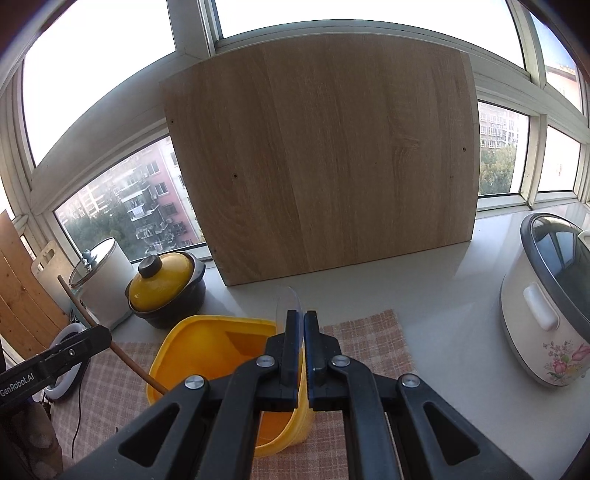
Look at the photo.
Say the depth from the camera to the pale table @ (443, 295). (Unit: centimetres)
32.5 centimetres
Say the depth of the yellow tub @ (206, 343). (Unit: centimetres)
21.9 centimetres
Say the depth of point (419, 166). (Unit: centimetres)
32.4 centimetres
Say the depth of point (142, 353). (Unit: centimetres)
33.3 centimetres
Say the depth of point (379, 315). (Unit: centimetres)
32.4 centimetres
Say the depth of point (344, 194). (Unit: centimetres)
35.1 centimetres
